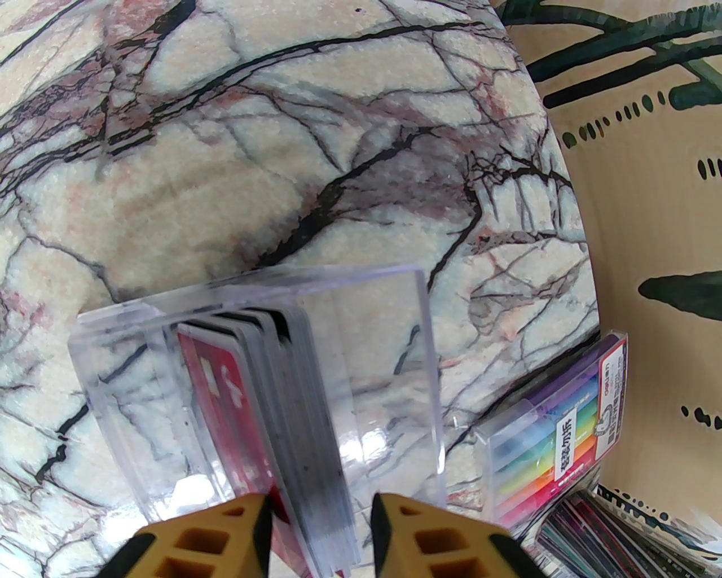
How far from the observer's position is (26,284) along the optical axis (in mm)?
122

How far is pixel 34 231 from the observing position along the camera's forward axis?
12.1 centimetres

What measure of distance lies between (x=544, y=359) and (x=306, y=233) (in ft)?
0.504

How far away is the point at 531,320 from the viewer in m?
0.184

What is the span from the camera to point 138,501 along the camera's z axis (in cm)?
14.2

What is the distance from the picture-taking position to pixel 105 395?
13.5cm

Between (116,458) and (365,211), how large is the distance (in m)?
0.155

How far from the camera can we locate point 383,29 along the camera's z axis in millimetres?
148

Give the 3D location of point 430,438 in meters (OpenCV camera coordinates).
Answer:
(0.052, 0.073, 0.175)

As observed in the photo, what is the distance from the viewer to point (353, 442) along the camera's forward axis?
16.4 cm

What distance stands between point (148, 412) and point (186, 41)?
0.161 metres

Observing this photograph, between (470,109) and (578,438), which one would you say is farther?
(578,438)

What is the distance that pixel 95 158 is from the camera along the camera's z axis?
0.125 m

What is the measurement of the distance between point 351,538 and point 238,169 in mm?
136

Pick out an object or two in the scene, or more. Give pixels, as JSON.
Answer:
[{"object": "clear box", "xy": [388, 350]}]

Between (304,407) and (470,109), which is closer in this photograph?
(304,407)

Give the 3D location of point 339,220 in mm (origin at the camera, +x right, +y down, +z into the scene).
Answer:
(6, -29, 153)

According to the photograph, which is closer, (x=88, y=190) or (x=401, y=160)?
(x=88, y=190)
